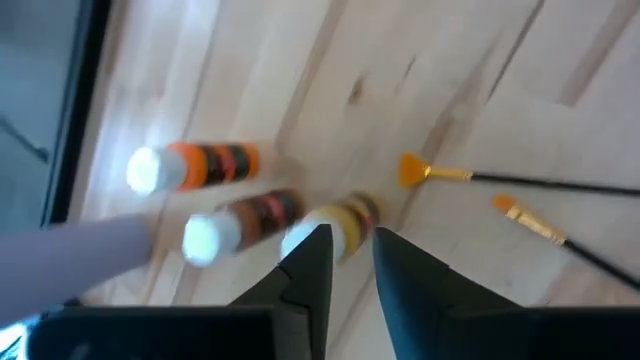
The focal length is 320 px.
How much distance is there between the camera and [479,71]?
0.676ft

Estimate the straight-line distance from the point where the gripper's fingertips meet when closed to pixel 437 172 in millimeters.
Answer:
133

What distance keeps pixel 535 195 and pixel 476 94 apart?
0.242 feet

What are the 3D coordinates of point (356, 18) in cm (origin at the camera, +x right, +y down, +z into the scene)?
(2.4, -11.9, 23.2)

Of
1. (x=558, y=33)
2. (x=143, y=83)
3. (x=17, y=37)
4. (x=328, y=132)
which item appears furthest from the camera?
(x=17, y=37)

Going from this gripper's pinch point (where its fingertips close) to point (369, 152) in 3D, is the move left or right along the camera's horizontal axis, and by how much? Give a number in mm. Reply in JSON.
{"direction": "right", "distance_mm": 24}

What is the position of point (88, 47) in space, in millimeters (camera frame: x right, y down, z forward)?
(-240, -139, 328)

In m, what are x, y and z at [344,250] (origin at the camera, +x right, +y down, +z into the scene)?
(0.011, 0.035, 0.171)

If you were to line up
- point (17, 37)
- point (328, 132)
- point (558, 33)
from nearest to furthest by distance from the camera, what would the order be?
point (558, 33) < point (328, 132) < point (17, 37)

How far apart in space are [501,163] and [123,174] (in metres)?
0.36

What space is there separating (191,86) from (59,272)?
7.48 inches

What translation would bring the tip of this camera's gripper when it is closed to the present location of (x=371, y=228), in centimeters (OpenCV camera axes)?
(2.3, 1.2, 11.0)

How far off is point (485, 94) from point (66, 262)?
346 mm

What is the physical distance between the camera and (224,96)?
11.16 inches

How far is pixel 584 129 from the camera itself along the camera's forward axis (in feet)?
0.62

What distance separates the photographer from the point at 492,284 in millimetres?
217

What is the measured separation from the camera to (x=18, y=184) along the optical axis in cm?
193.9

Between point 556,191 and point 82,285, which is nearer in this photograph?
point 556,191

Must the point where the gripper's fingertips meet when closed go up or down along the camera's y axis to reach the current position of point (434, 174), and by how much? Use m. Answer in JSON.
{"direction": "up", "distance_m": 0.025}

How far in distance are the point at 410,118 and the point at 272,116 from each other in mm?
111

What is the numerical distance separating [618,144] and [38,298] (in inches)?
16.06

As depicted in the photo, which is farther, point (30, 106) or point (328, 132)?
point (30, 106)

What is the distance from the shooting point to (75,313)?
0.04 m

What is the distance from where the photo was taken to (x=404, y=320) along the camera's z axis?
0.249 feet

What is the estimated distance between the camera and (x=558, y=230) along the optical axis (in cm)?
19.9

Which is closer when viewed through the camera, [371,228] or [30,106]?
[371,228]

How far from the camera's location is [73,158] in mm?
366
